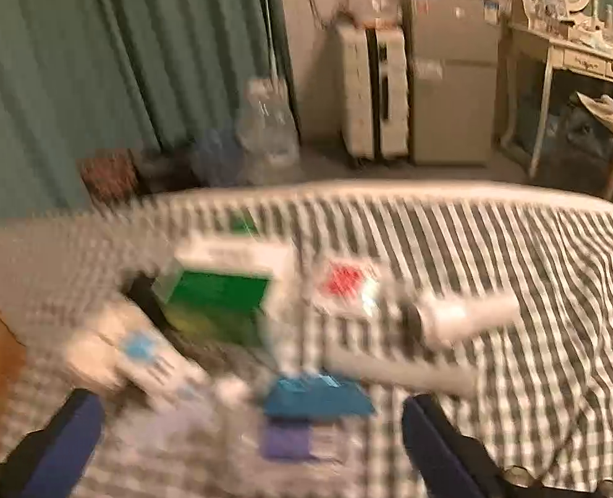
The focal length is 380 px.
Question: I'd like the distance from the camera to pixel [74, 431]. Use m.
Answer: It's 0.073 m away.

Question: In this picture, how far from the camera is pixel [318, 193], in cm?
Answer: About 45.0 cm from the camera.

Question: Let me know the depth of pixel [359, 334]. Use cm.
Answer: It's 32.3 cm away.

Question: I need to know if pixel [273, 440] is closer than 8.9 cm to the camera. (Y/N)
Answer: N

